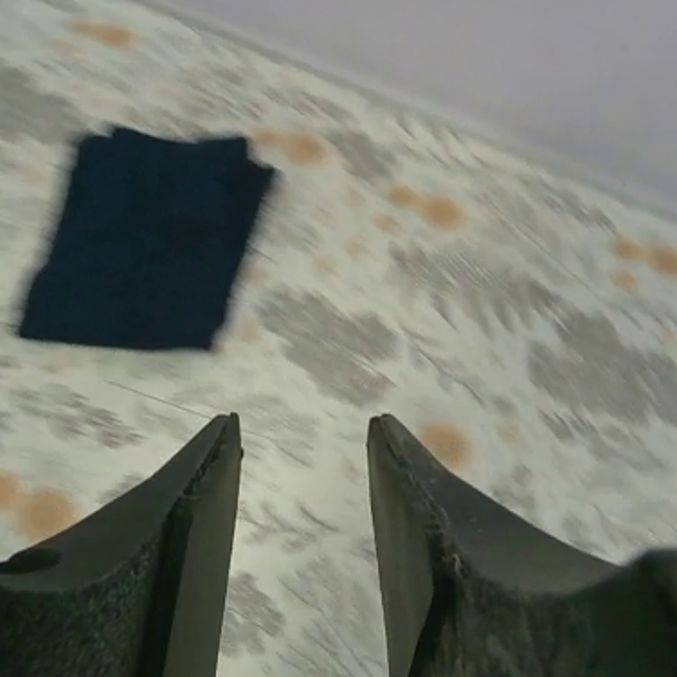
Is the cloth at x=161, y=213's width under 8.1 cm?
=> Nope.
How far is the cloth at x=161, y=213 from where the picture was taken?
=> 57.7 cm.
